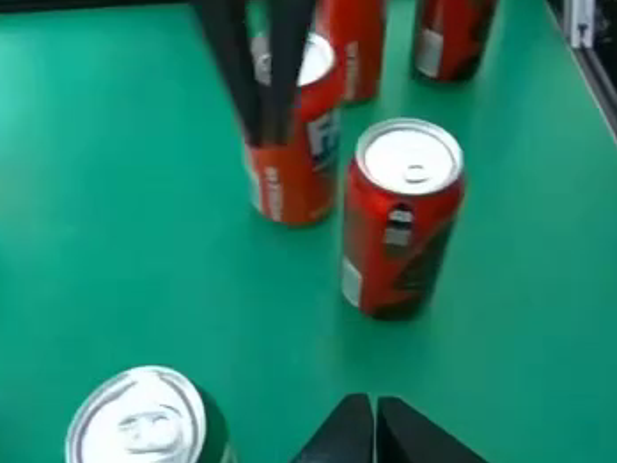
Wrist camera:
Work out how far the green can near (151, 456) is from the camera's viewpoint. (Unit: centimetres) Just the number. 21.4
How broad is the red canned beverage near (408, 169) in centimetres? Just the number. 6.0
Need the red canned beverage near (408, 169)'s length. (Unit: centimetres) Just the number. 12.3
